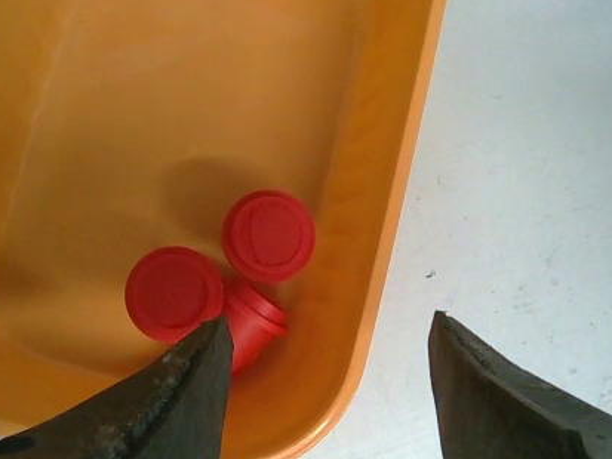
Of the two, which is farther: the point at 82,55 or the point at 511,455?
the point at 82,55

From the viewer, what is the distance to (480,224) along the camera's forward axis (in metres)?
0.290

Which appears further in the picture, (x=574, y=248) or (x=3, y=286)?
(x=574, y=248)

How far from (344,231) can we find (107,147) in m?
0.111

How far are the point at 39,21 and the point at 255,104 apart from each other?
9.7cm

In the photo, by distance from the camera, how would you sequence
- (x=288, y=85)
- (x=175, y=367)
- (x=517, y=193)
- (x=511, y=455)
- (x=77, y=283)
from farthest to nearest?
(x=517, y=193), (x=288, y=85), (x=77, y=283), (x=175, y=367), (x=511, y=455)

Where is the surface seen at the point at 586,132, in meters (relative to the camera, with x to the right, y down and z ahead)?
(0.147, -0.051, 0.308)

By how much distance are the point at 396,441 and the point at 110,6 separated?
0.238 m

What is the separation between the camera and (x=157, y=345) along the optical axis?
0.821 ft

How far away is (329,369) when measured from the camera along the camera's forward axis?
21.4 centimetres

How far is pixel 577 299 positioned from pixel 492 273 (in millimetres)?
48

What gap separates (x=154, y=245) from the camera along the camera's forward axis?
0.255 meters

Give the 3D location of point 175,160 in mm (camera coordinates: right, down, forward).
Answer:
(-59, -31, 261)

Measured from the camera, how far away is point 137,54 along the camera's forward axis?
0.262 m

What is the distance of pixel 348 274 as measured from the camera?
9.01 inches

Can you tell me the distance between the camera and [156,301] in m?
0.213

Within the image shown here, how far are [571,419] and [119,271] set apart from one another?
20.9cm

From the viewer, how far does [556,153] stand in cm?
30.3

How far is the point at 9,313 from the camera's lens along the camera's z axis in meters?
0.238

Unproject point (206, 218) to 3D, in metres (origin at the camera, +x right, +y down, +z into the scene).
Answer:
(-0.045, -0.005, 0.261)

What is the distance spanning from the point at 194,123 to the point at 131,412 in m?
0.197

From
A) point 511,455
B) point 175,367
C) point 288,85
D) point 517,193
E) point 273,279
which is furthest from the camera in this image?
point 517,193

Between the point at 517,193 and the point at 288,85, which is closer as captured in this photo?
the point at 288,85
